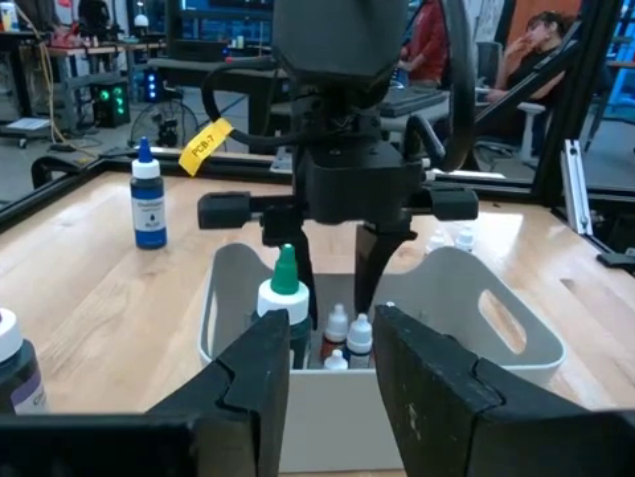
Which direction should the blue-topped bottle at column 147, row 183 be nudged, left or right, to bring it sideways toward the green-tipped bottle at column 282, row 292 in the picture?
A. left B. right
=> B
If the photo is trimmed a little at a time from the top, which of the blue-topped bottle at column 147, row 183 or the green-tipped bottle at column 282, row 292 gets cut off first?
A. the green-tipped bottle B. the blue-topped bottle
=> B
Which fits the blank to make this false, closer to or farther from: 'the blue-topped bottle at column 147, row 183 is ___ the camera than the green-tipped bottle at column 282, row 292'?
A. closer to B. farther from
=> A
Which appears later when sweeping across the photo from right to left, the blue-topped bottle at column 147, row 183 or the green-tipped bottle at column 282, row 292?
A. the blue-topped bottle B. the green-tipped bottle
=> A
